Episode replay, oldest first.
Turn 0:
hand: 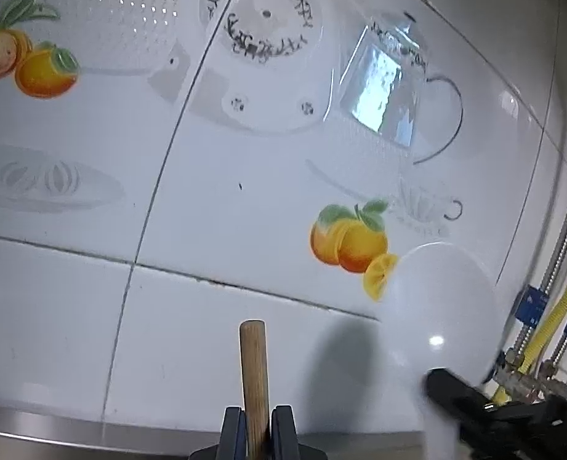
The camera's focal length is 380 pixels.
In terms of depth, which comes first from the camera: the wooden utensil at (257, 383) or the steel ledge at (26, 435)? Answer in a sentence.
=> In the comparison between the wooden utensil at (257, 383) and the steel ledge at (26, 435), the closer to the camera is the wooden utensil.
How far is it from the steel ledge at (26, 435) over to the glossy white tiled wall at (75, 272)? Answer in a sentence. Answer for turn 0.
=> The straight-line distance between the steel ledge at (26, 435) and the glossy white tiled wall at (75, 272) is 10.3 cm.
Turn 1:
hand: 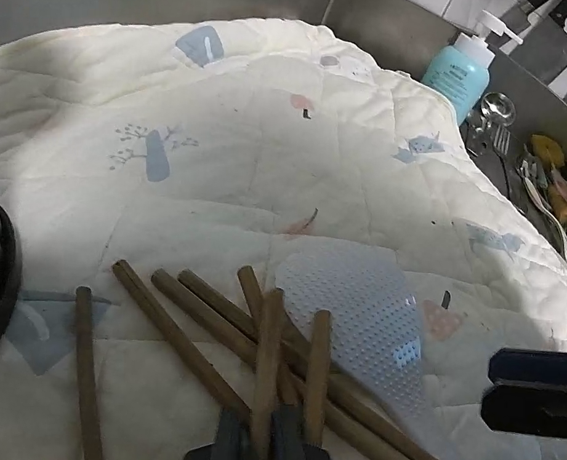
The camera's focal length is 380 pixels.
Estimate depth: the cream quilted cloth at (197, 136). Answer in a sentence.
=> Along the camera's viewing axis, the cream quilted cloth at (197, 136) is 23.5 cm out.
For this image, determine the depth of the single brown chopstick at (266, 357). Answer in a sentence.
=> The distance between the lens and the single brown chopstick at (266, 357) is 13.0 cm.
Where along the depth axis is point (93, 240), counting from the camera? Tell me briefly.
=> The image puts point (93, 240) at a depth of 16.0 cm.
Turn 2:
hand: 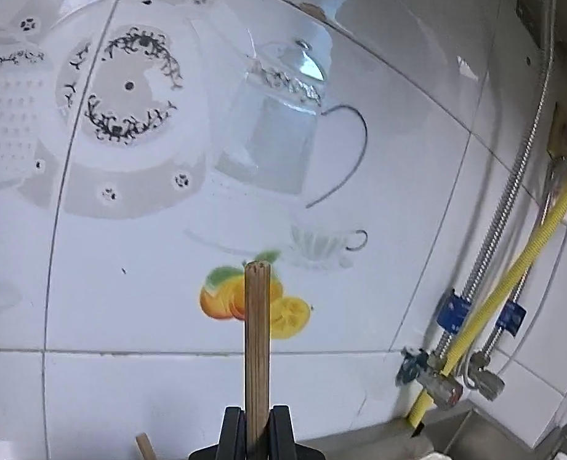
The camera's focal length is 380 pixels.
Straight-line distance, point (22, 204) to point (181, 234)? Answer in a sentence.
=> The actual distance between point (22, 204) and point (181, 234) is close to 9.8 cm.
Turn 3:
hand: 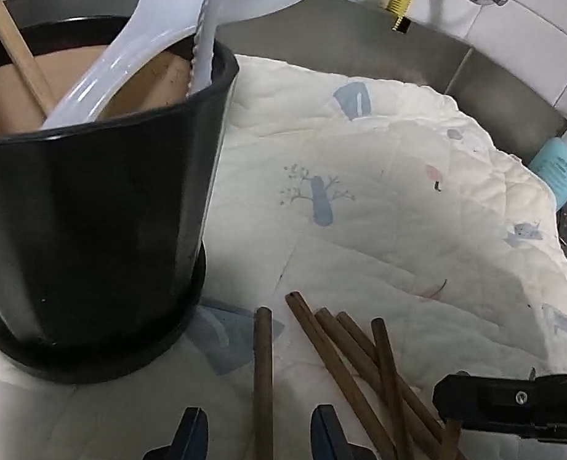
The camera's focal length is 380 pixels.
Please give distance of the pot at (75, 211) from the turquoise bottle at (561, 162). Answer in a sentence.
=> The distance from the pot at (75, 211) to the turquoise bottle at (561, 162) is 48.6 cm.
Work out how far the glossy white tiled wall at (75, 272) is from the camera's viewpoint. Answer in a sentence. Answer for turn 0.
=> The depth of the glossy white tiled wall at (75, 272) is 18.4 cm.
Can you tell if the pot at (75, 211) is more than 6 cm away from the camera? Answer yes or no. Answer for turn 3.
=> yes
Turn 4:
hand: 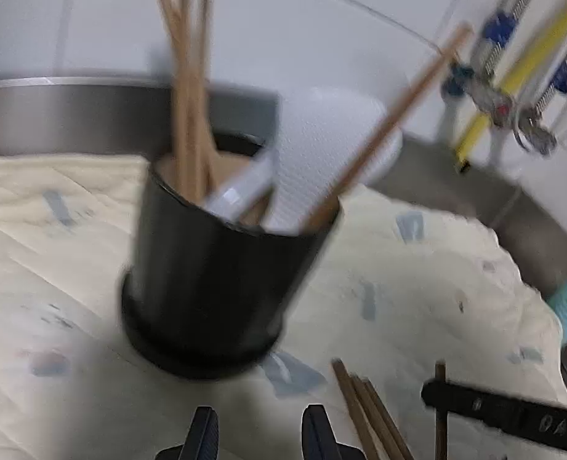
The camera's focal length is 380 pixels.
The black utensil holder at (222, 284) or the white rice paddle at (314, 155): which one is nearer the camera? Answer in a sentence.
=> Comparing the black utensil holder at (222, 284) with the white rice paddle at (314, 155), the nearer to the camera is the black utensil holder.
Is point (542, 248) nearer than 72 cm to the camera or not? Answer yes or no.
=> yes
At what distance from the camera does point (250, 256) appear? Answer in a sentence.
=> Seen from the camera, point (250, 256) lies at a depth of 16.1 cm.
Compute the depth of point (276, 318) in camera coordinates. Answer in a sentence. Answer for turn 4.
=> Relative to the camera, point (276, 318) sits at a depth of 21.1 cm.
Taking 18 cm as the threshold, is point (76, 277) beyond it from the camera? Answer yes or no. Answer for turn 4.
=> yes
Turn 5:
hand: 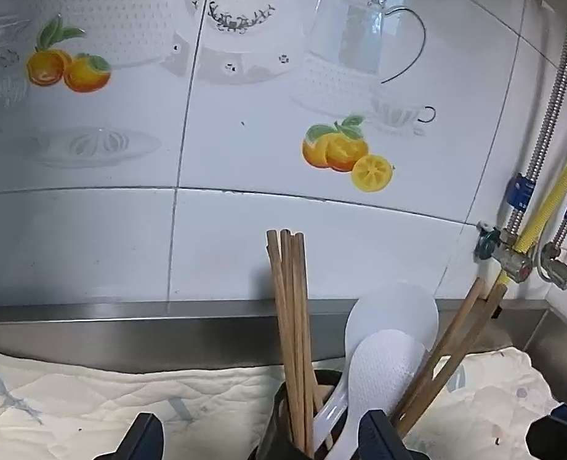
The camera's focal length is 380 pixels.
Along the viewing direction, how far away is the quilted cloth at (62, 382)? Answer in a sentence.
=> The distance between the lens and the quilted cloth at (62, 382) is 28.6 cm.
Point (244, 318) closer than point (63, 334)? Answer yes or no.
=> no
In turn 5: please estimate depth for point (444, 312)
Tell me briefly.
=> The camera depth at point (444, 312) is 44.8 cm.
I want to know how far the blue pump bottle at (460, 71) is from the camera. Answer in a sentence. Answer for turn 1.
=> The camera sees the blue pump bottle at (460, 71) at a depth of 36.8 cm.
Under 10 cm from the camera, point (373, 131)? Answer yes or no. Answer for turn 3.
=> no
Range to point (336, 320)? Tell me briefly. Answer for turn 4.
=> Measured from the camera, point (336, 320) is 29.2 cm away.
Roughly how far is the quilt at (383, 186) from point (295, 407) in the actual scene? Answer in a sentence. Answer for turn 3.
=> The real-world distance between the quilt at (383, 186) and point (295, 407) is approximately 19.0 cm.
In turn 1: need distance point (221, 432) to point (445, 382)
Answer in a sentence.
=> Taking depth into account, point (221, 432) and point (445, 382) are 12.1 cm apart.
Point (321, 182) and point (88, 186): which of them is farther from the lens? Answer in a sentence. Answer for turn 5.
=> Between point (321, 182) and point (88, 186), the one lying at greater depth is point (321, 182).
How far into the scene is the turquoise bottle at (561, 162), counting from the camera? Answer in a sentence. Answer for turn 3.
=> In camera coordinates, the turquoise bottle at (561, 162) has a depth of 36.6 cm.
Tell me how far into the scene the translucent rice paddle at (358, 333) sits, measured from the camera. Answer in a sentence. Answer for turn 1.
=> The camera sees the translucent rice paddle at (358, 333) at a depth of 15.2 cm.
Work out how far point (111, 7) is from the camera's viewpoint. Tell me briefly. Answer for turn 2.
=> The camera depth at point (111, 7) is 16.4 cm.
